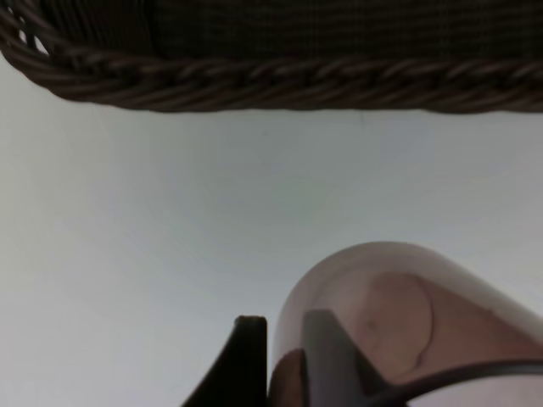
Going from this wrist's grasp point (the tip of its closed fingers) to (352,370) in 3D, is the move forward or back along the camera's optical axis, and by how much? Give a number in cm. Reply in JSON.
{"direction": "back", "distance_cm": 3.2}

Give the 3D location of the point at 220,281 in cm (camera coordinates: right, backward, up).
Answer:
(-2.8, -25.7, -3.8)

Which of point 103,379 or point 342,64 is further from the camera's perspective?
point 103,379

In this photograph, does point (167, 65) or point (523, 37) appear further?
point (523, 37)

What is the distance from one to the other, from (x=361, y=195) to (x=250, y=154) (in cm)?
5.9

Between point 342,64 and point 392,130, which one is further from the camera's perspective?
point 392,130

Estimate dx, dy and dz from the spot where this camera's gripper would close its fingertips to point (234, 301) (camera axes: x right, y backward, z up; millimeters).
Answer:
(-24, -134, -17)

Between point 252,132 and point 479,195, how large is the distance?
0.119 meters

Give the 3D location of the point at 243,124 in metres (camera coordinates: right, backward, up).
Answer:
(-0.016, -0.253, 0.041)

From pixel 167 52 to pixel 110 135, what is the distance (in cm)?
4.8

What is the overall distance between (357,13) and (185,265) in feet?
0.489

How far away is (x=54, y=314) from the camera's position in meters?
0.252

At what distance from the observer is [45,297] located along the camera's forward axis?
25.1 cm

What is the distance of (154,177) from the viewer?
0.827 feet

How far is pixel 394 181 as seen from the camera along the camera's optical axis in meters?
0.260

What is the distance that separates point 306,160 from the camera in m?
0.256

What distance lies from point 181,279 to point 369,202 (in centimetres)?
10.2

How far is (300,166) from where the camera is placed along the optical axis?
256mm

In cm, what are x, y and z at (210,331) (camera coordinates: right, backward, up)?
(-3.3, -25.8, -6.2)

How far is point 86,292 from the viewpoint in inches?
9.95

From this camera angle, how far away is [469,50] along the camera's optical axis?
25.2 cm

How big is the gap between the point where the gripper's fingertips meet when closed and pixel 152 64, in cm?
8.8

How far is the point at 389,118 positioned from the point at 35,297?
0.194m

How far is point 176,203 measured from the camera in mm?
253

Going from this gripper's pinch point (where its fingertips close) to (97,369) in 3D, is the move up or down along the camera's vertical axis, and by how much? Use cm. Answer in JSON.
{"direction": "down", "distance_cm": 5.0}
